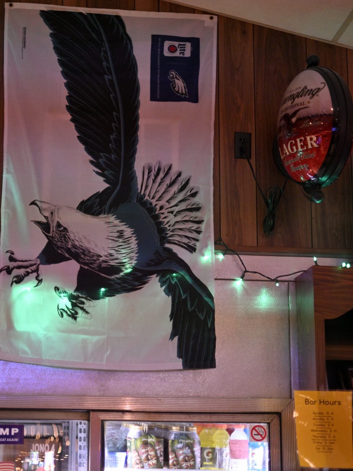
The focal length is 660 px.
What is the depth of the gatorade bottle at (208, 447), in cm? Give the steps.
Edge pixels: (207, 426), (207, 469)
Physical size ~ 18.3 cm
Size in pixels = 469 - 426 = 43 px
Depth = focal length * physical size / size in pixels = 660 * 18.3 / 43 = 280.9 cm
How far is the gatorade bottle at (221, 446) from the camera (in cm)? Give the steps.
Edge pixels: (220, 427), (220, 469)
Physical size ~ 17.7 cm
Size in pixels = 469 - 427 = 42 px
Depth = focal length * physical size / size in pixels = 660 * 17.7 / 42 = 278.1 cm
